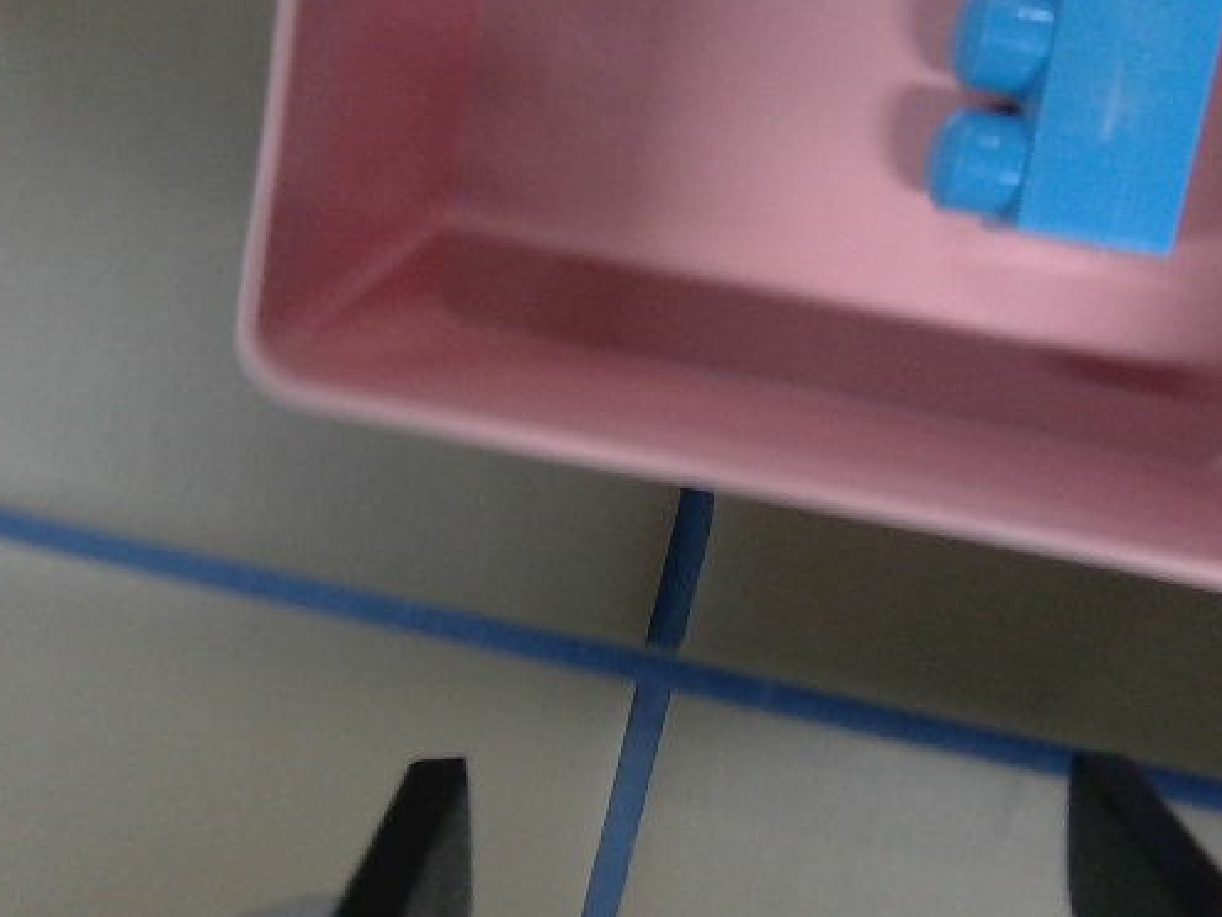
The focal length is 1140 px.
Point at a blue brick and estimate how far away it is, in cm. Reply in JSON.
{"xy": [1104, 45], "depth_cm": 26.5}
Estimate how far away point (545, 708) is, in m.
0.325
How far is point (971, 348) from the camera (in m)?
0.306
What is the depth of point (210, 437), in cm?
32.0
